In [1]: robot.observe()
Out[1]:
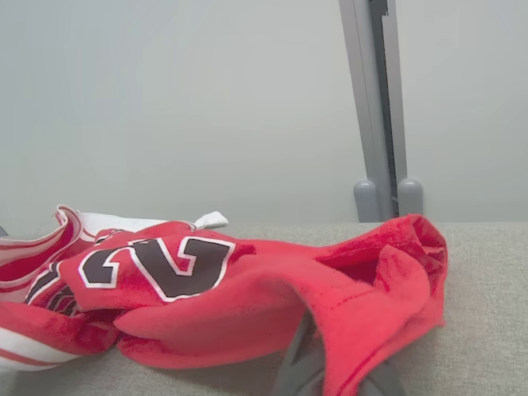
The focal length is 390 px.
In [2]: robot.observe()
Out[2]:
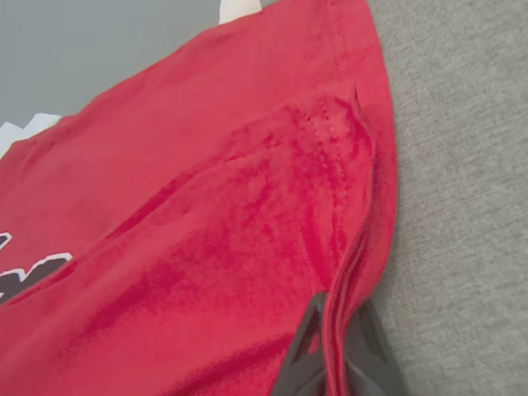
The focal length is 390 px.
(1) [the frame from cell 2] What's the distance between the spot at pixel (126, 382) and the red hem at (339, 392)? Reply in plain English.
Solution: Going straight from the spot at pixel (126, 382) to the red hem at (339, 392) covers 2.7 inches.
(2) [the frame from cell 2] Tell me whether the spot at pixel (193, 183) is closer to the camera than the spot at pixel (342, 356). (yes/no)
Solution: No.
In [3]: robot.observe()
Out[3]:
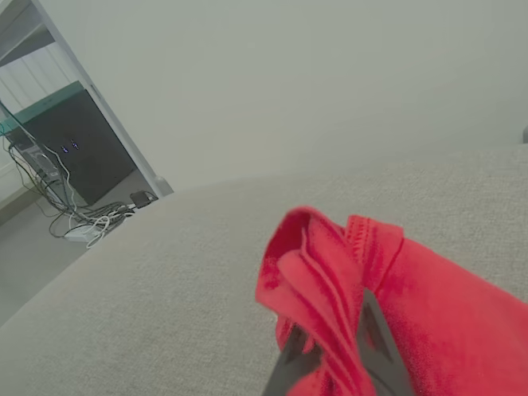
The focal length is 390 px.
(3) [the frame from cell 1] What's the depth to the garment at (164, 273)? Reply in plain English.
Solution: Measured from the camera, the garment at (164, 273) is 8.9 inches away.
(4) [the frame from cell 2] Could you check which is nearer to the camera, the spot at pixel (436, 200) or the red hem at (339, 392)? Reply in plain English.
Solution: The nearer to the camera, of the spot at pixel (436, 200) and the red hem at (339, 392), is the red hem at (339, 392).
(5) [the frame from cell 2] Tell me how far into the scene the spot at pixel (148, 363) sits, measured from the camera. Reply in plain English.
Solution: The estimated depth of the spot at pixel (148, 363) from the camera is 4.4 inches.
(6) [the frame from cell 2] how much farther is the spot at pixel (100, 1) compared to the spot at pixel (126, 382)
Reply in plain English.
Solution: How much farther the spot at pixel (100, 1) is than the spot at pixel (126, 382) from the camera: 20.1 inches.
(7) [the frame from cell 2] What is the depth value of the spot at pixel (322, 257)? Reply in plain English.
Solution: The scene depth at the spot at pixel (322, 257) is 3.9 inches.
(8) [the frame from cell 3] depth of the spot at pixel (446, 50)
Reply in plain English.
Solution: The spot at pixel (446, 50) lies at roughly 23.4 inches from the camera.
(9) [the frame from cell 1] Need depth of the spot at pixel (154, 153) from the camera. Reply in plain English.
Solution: Judging by eye, the spot at pixel (154, 153) is 30.1 inches from the camera.
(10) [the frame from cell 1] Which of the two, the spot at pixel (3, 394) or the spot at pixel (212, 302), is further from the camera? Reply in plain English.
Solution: Of the pair the spot at pixel (3, 394) and the spot at pixel (212, 302), the one farther out is the spot at pixel (3, 394).
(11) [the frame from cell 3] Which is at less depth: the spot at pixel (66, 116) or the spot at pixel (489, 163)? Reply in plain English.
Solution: Between the spot at pixel (489, 163) and the spot at pixel (66, 116), the nearer to the camera turns out to be the spot at pixel (489, 163).
